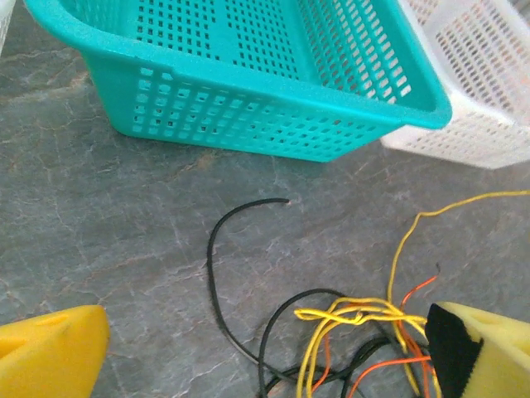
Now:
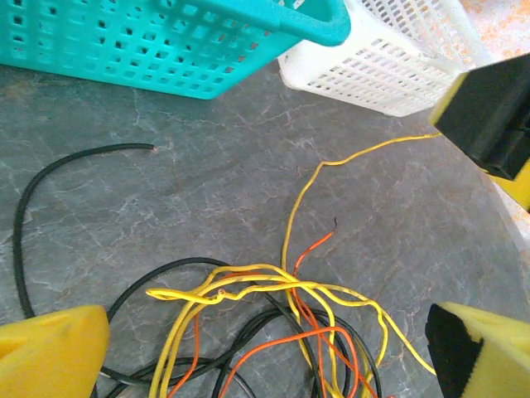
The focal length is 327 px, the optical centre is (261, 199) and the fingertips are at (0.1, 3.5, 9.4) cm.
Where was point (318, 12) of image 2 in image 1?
[423, 103]
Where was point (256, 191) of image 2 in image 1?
[364, 237]
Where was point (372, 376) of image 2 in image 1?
out of view
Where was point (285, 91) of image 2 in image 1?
[383, 151]
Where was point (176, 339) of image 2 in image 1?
[314, 350]
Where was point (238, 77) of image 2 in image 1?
[352, 147]
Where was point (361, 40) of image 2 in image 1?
[458, 113]
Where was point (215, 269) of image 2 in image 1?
[337, 299]
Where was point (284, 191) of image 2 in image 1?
[386, 238]
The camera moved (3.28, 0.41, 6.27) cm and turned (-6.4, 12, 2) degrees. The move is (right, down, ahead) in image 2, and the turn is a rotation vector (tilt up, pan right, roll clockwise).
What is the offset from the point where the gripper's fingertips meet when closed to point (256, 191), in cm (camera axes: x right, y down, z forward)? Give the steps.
In image 1: (364, 237)
Lens distortion: small
Corrected for the turn = (364, 237) rotated by (6.4, -12, -2) degrees = (293, 197)
Shift in x = 293 - 256 = 37 px
Pixels from centre = 293 - 261 = 32 px
Depth = (focal length * move right - pixels from centre * move ahead) / shift = (327 * 3.28 - 32 * 6.27) / 37 = (1072.56 - 200.64) / 37 = 871.92 / 37 = 23.6 cm
Right of the camera = (x - centre x) * depth / focal length = (256 - 261) * 23.6 / 327 = -0.4 cm
Down from the camera = (y - centre y) * depth / focal length = (191 - 199) * 23.6 / 327 = -0.6 cm
From the fingertips = (right, down, depth) - fingertips = (-0.4, -0.6, 23.6) - (0.1, 3.5, 9.4) = (-0.5, -4.1, 14.2) cm
Between the fingers? no
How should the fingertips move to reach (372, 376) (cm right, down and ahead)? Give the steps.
In image 1: out of view, so can't triangulate
Depth ≈ 22.3 cm
Right of the camera ≈ 7.7 cm
Down from the camera ≈ 12.2 cm
From the fingertips = (right, down, depth) - fingertips = (7.7, 12.2, 22.3) - (0.1, 3.5, 9.4) = (7.6, 8.7, 12.9) cm
Between the fingers? no
